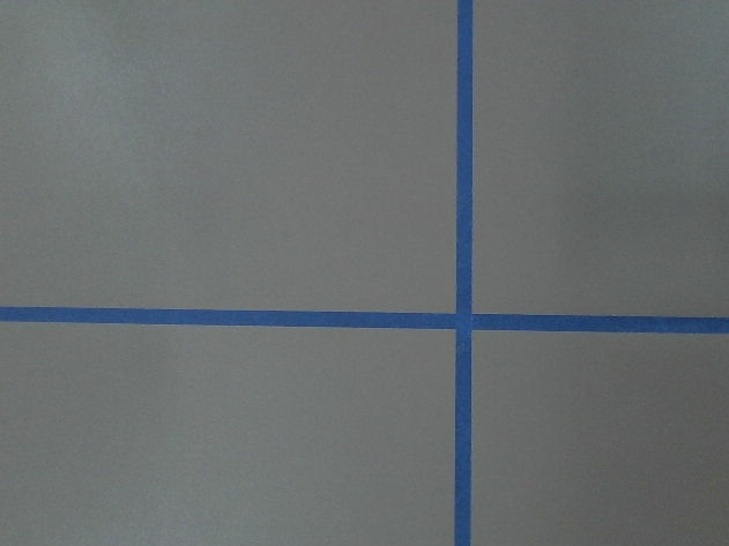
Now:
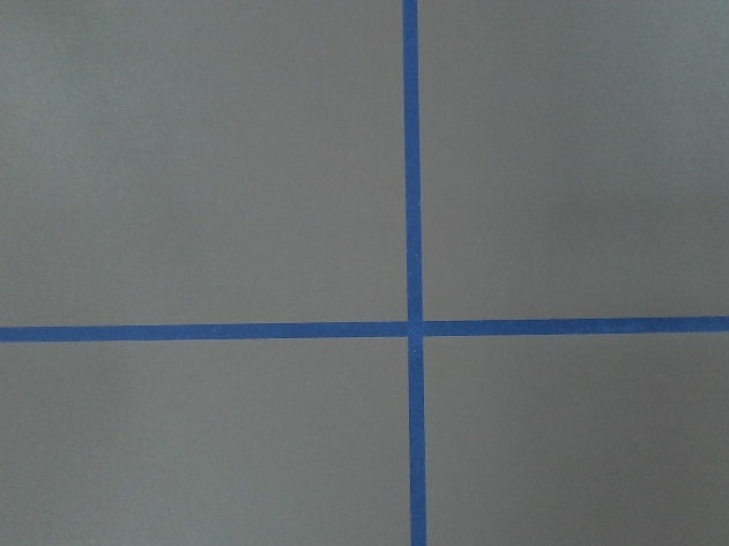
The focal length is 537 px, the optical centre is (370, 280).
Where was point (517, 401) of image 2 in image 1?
[567, 399]
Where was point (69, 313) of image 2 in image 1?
[114, 295]
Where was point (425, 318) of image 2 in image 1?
[474, 310]
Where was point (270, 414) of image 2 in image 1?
[313, 404]
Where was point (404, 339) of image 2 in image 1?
[452, 332]
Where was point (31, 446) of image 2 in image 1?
[74, 427]
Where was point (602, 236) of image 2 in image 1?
[663, 230]
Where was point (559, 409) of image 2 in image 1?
[612, 408]
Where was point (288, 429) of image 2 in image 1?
[330, 420]
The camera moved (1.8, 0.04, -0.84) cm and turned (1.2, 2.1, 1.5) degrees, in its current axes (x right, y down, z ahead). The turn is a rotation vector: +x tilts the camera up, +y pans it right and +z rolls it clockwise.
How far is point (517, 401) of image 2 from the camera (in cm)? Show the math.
Same point in image 1: (567, 399)
Lens distortion: small
Without the rotation = (567, 399) rotated by (-1.2, -2.1, -1.5) degrees = (549, 404)
Shift in x = 549 − 517 = 32 px
Pixels from centre = 549 − 370 = 179 px
Depth = (focal length × move right − pixels from centre × move ahead) ÷ shift = (537 × 1.8 − 179 × (-0.84)) ÷ 32 = (966.6 − (-150.36)) ÷ 32 = 1116.96 ÷ 32 = 34.9 cm
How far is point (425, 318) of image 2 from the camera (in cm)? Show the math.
Same point in image 1: (474, 310)
Lens distortion: small
Without the rotation = (474, 310) rotated by (-1.2, -2.1, -1.5) degrees = (455, 319)
Shift in x = 455 − 425 = 30 px
Pixels from centre = 455 − 370 = 85 px
Depth = (focal length × move right − pixels from centre × move ahead) ÷ shift = (537 × 1.8 − 85 × (-0.84)) ÷ 30 = (966.6 − (-71.4)) ÷ 30 = 1038 ÷ 30 = 34.6 cm
